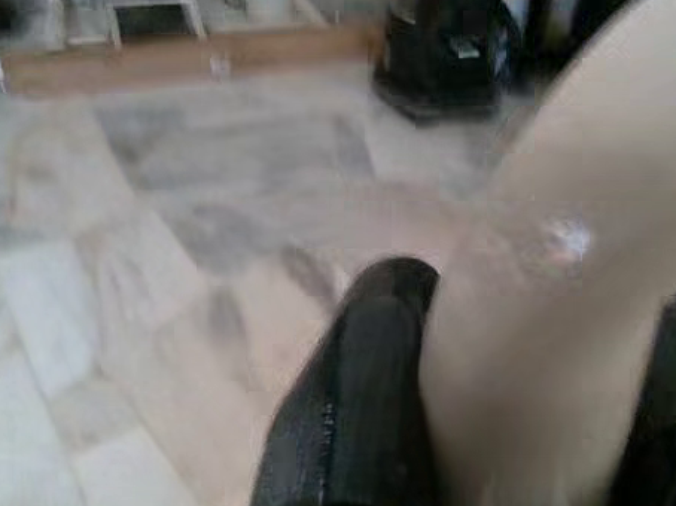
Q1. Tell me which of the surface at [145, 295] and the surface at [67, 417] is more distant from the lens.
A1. The surface at [145, 295] is the farther one.

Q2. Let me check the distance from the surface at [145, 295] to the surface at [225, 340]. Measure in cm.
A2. Around 18.1 centimeters.

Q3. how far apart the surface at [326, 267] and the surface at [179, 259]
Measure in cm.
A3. About 27.4 centimeters, straight-line.

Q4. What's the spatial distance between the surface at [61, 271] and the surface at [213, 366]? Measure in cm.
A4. Estimated: 36.7 centimeters.

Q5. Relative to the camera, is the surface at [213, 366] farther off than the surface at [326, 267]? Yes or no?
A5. No.

